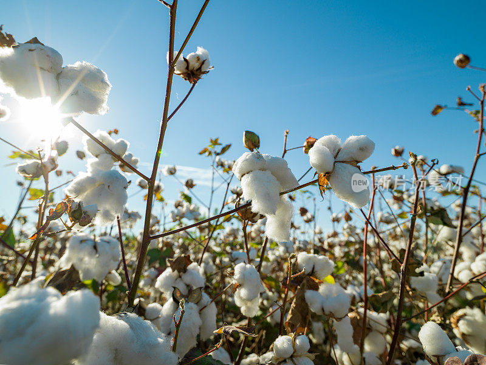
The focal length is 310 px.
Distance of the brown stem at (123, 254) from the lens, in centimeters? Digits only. 49.5
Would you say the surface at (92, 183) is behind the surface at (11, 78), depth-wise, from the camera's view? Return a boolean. True
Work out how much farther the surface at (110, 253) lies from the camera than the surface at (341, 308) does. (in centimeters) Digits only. 10.0
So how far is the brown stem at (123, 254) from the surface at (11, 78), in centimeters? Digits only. 28.4
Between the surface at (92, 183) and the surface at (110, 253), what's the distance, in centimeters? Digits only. 25.0
